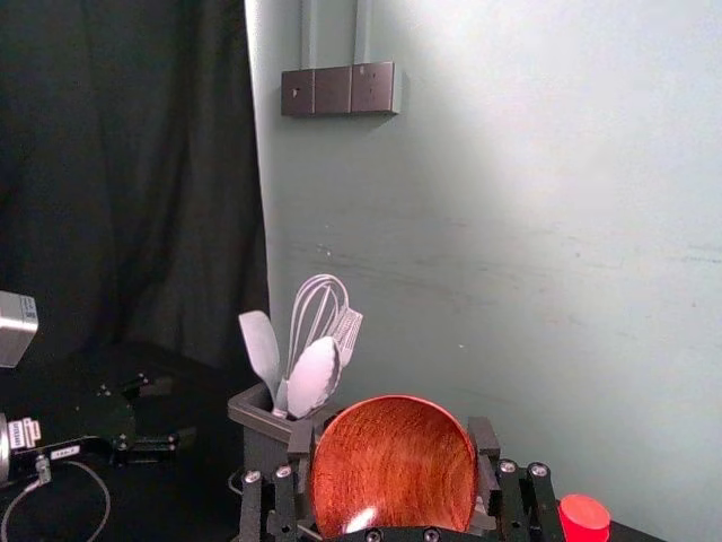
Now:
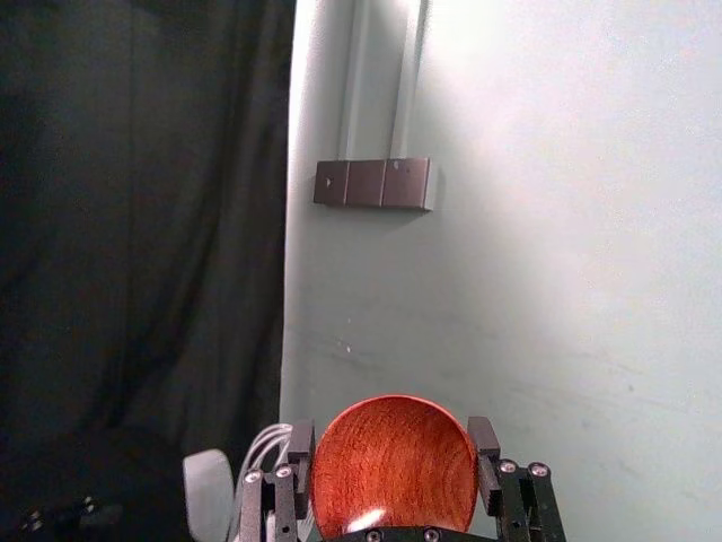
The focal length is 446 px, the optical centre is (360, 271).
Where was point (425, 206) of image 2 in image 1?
[393, 109]
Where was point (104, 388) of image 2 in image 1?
[103, 309]
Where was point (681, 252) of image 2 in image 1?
[621, 132]
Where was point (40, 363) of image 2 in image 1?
[38, 288]
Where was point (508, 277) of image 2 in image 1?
[472, 170]
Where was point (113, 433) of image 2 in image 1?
[118, 349]
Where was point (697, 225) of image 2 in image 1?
[634, 107]
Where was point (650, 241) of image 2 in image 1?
[595, 125]
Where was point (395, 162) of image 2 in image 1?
[361, 67]
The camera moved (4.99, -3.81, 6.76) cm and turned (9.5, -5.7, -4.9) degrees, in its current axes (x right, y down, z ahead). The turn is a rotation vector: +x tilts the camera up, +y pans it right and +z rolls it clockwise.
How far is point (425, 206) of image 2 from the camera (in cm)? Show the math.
Same point in image 1: (393, 109)
Lens distortion: small
With the camera's turn undone = (393, 109) rotated by (-9.5, 5.7, 4.9) degrees = (446, 192)
Shift in x = 446 − 425 = 21 px
Pixels from centre = 446 − 360 = 86 px
Depth = (focal length × move right − pixels from centre × move ahead) / shift = (446 × 4.99 − 86 × 6.76) / 21 = (2225.54 − 581.36) / 21 = 1644.18 / 21 = 78.3 cm
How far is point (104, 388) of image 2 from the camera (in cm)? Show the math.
Same point in image 1: (103, 309)
Lens distortion: small
With the camera's turn undone = (103, 309) rotated by (-9.5, 5.7, 4.9) degrees = (149, 361)
Shift in x = 149 − 104 = 45 px
Pixels from centre = 149 − 360 = -211 px
Depth = (focal length × move right − pixels from centre × move ahead) / shift = (446 × 4.99 − (-211) × 6.76) / 45 = (2225.54 − (-1426.36)) / 45 = 3651.9 / 45 = 81.2 cm
